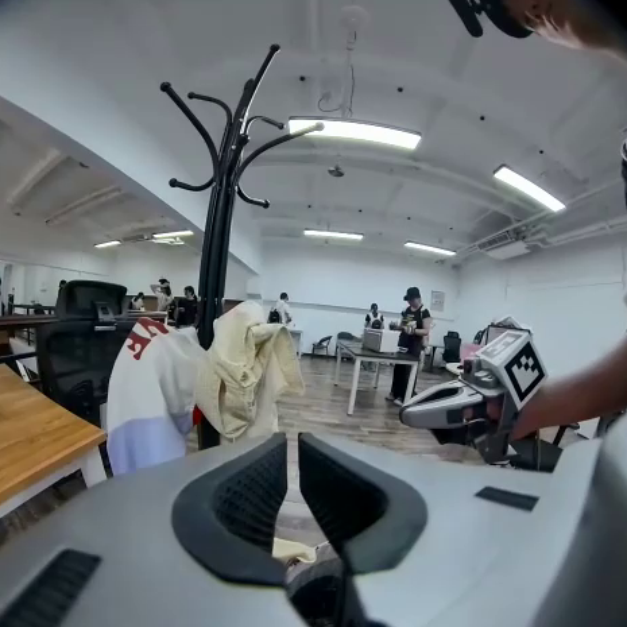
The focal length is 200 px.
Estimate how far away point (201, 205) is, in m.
2.27
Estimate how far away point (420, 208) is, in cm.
307.0
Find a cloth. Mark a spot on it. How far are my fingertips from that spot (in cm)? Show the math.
Where the fingertips would meet: pixel (302, 432), depth ~ 11.0 cm
Cloth: pixel (250, 366), depth ~ 31.8 cm
Forward = object depth - fingertip depth = 31.8 - 11.0 = 20.8 cm
Right of the fingertips ~ -6.9 cm
Down from the fingertips ~ -1.1 cm
Distance = sqrt(forward**2 + right**2 + down**2) = sqrt(20.8**2 + (-6.9)**2 + (-1.1)**2) = 21.9 cm
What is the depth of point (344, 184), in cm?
290.3
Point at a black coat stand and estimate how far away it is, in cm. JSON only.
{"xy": [213, 248], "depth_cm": 36.6}
